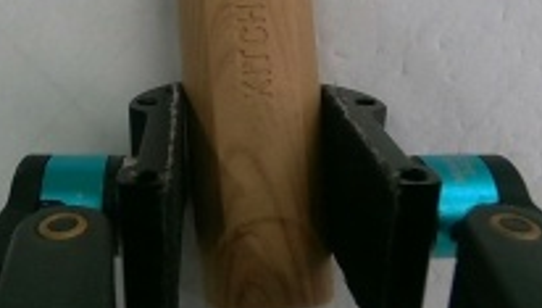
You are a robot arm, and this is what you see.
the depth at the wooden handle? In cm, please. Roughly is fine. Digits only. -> 9
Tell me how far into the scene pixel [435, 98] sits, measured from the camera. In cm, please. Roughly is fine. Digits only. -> 11
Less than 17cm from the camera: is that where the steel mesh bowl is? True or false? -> not visible
